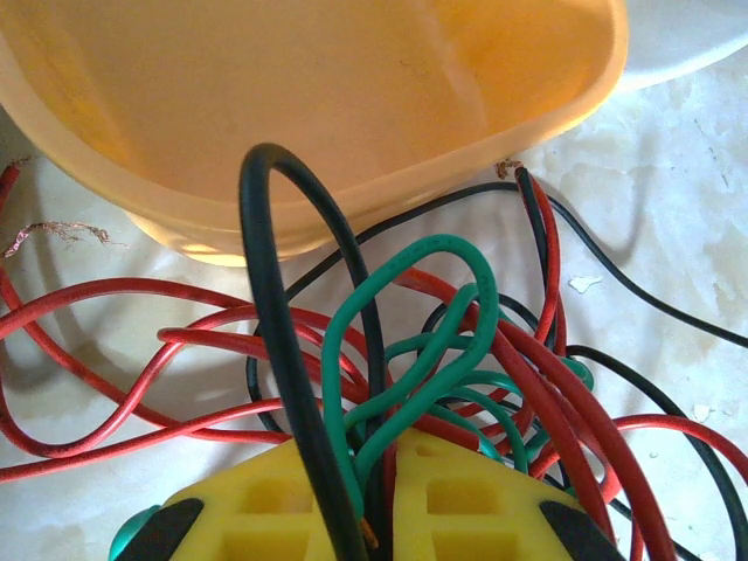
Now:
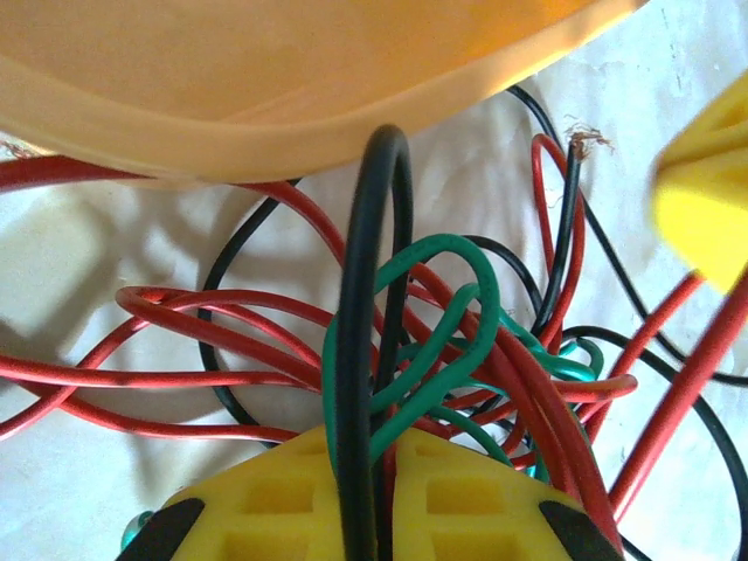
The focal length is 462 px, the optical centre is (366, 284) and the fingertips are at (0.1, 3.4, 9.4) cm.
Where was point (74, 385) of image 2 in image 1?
[138, 393]
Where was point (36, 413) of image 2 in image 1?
[117, 417]
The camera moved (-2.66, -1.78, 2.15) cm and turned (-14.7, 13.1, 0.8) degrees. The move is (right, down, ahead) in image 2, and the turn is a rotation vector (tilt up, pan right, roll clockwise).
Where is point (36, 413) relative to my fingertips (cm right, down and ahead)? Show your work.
In image 1: (117, 417)
Lens distortion: small
With the camera's turn undone = (117, 417) rotated by (14.7, -13.1, -0.8) degrees = (-24, 311)
Disparity in y = 311 − 413 = -102 px
Pixels from centre = 311 − 284 = 27 px
Depth = (focal length × move down − pixels from centre × move ahead) ÷ disparity = (462 × (-1.78) − 27 × 2.15) ÷ (-102) = (-822.36 − 58.05) ÷ (-102) = -880.41 ÷ (-102) = 8.6 cm
Right of the camera = (x − centre x) × depth ÷ focal length = (36 − 366) × 8.6 ÷ 462 = -6.1 cm
Down from the camera = (y − centre y) × depth ÷ focal length = (413 − 284) × 8.6 ÷ 462 = 2.4 cm
Offset = (right, down, depth) − fingertips = (-6.1, 2.4, 8.6) − (0.1, 3.4, 9.4) = (-6.2, -1.0, -0.8) cm
Would the fingertips close on that exact spot? no
